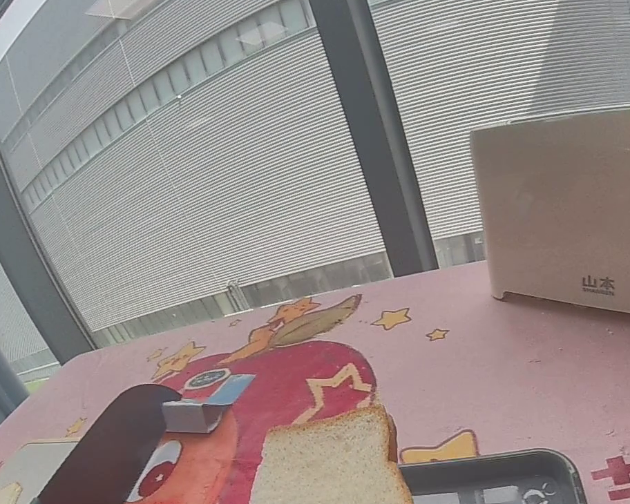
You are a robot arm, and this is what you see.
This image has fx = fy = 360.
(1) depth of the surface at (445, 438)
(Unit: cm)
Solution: Along the camera's viewing axis, the surface at (445, 438) is 18.5 cm out.
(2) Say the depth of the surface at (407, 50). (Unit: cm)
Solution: From the viewpoint of this photo, the surface at (407, 50) is 66.6 cm away.
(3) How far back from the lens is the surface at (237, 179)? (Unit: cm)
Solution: The distance between the lens and the surface at (237, 179) is 95.0 cm.
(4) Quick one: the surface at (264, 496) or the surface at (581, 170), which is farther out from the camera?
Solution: Between the surface at (581, 170) and the surface at (264, 496), the one lying at greater depth is the surface at (581, 170).
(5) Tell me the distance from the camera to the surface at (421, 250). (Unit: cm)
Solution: The surface at (421, 250) is at a depth of 70.5 cm.
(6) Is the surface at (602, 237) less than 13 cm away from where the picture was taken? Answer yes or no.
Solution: No.
